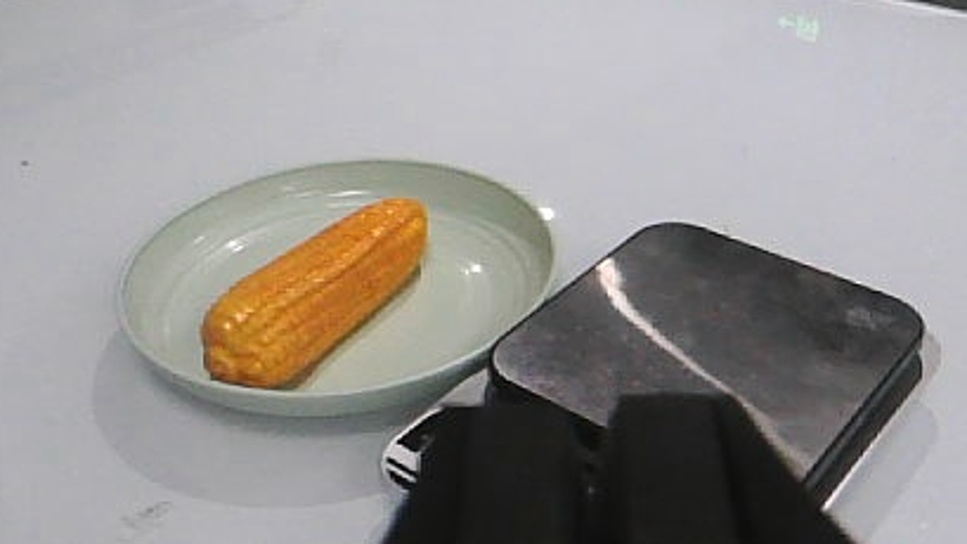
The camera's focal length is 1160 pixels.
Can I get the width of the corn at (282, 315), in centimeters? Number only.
4.4
